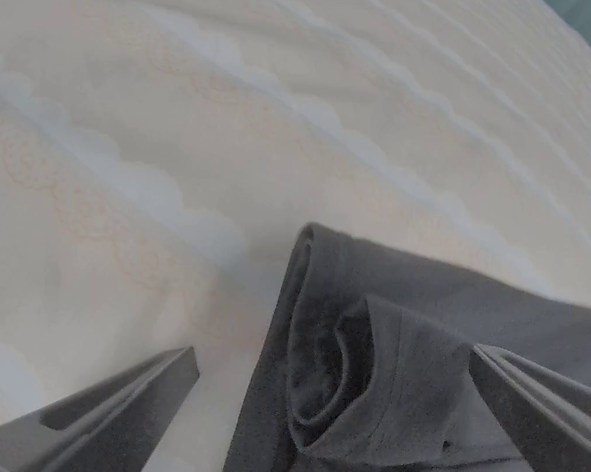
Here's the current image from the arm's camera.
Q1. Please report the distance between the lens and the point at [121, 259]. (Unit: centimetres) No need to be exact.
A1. around 9 cm

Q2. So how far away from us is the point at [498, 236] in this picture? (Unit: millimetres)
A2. around 155 mm

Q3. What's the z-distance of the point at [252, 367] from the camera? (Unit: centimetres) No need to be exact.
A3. around 10 cm

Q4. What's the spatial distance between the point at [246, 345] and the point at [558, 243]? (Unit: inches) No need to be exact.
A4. around 9 in

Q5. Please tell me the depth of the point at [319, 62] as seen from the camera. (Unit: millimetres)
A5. around 153 mm

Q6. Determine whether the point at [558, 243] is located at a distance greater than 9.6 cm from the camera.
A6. yes

